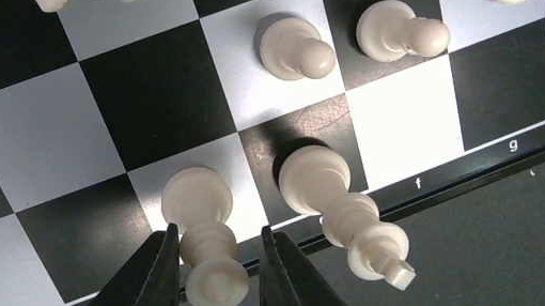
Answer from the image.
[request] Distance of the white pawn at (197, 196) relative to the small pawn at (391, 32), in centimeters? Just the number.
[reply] 6.3
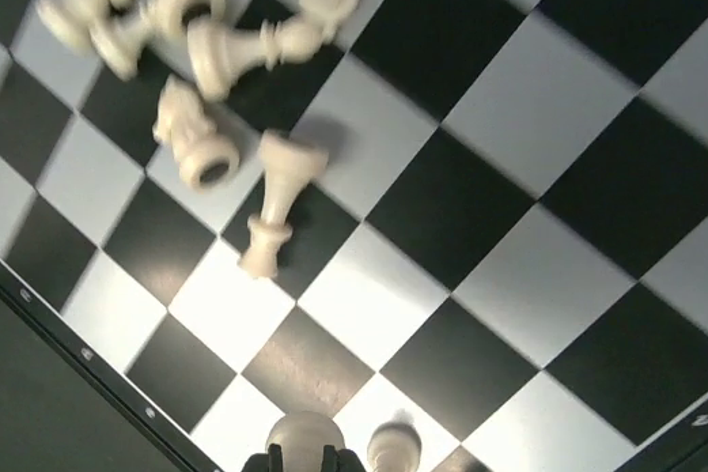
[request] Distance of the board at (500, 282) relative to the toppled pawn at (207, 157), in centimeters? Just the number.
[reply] 8.5
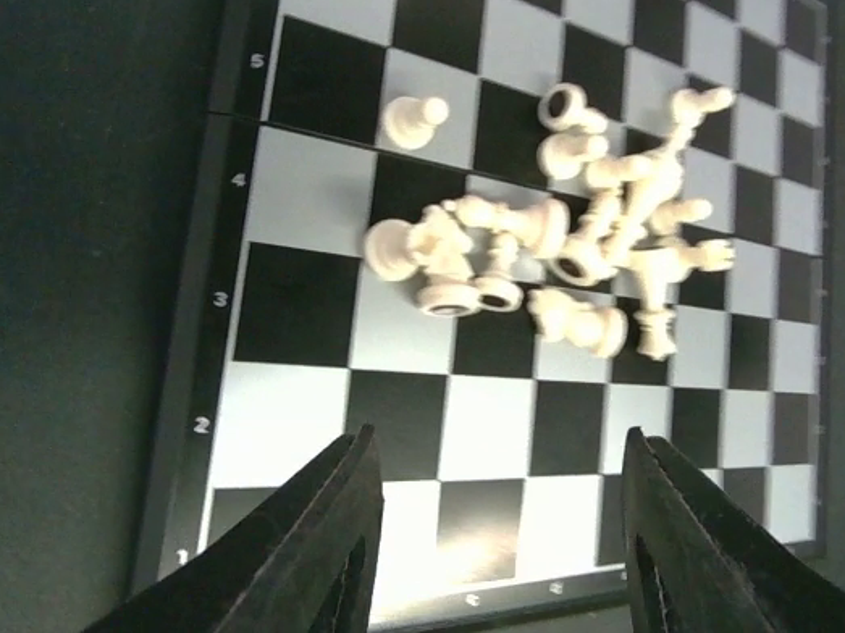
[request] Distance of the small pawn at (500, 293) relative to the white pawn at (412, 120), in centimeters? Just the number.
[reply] 5.6
